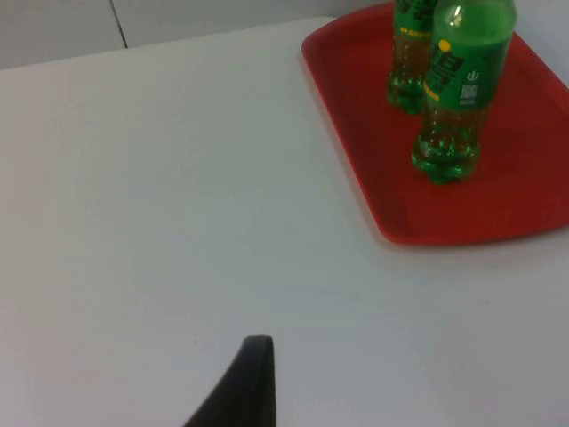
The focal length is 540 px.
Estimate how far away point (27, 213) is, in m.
0.55
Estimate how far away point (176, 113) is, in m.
0.64
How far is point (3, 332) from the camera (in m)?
0.47
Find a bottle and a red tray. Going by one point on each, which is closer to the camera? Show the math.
Bottle: at (473, 30), depth ≈ 41.0 cm
Red tray: at (516, 195), depth ≈ 51.9 cm
Compare the depths: 41.0 < 51.9
Answer: bottle
